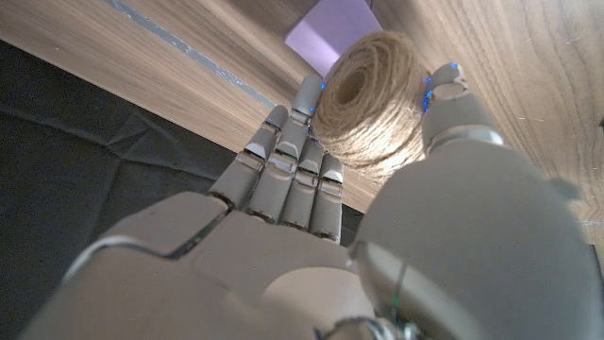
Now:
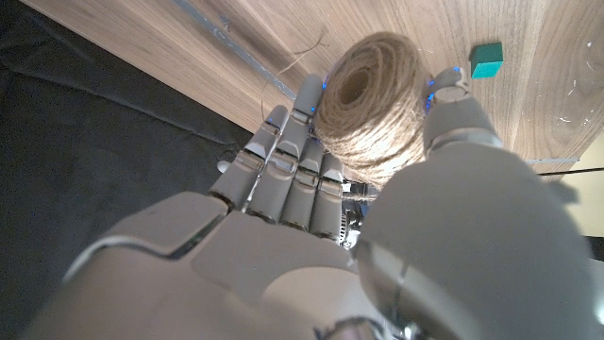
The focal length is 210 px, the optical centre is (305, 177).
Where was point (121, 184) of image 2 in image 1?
hidden
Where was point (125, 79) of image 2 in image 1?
[199, 152]
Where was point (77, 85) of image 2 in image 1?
[164, 163]
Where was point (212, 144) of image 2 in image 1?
hidden
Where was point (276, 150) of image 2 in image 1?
moved
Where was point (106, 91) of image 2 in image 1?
[184, 164]
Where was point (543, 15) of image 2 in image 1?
out of view
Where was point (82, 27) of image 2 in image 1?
[172, 116]
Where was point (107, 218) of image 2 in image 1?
hidden
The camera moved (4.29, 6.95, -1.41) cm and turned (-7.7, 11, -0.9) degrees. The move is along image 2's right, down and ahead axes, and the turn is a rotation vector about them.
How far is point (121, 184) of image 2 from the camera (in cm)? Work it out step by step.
Same point in image 1: hidden, so can't triangulate
Estimated depth ≈ 43.5 cm
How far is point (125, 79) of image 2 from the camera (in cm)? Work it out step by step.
Same point in image 1: (199, 152)
Lens distortion: small, but non-square pixels can throw off triangulation
Estimated depth ≈ 44.2 cm
